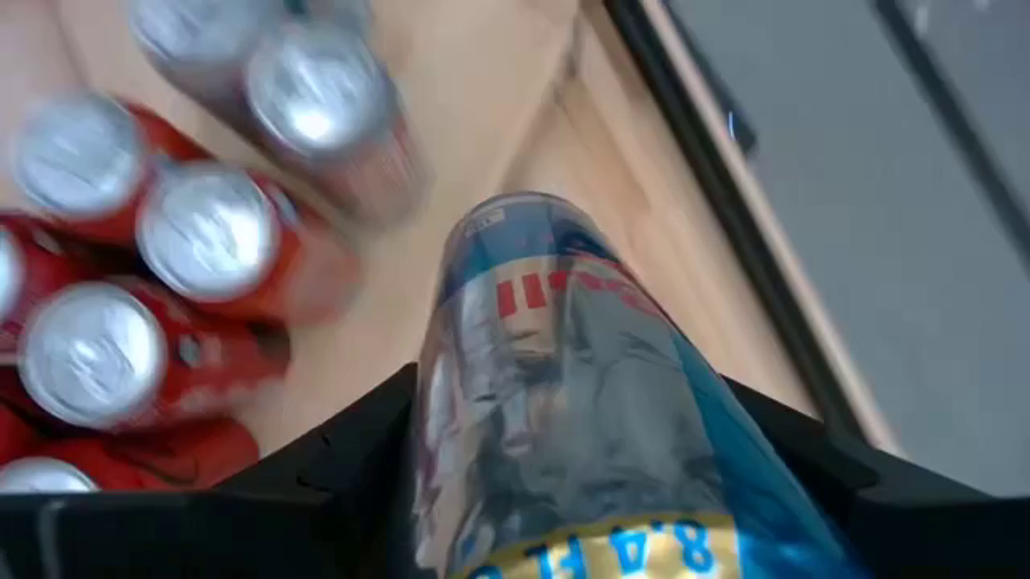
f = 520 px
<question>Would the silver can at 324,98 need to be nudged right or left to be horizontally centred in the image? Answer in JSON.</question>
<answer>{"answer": "right"}</answer>
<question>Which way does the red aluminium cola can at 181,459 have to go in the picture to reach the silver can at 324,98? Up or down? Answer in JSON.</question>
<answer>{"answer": "up"}</answer>
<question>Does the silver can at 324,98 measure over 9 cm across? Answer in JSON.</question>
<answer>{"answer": false}</answer>
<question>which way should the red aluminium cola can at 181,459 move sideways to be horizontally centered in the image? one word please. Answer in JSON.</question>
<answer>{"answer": "right"}</answer>
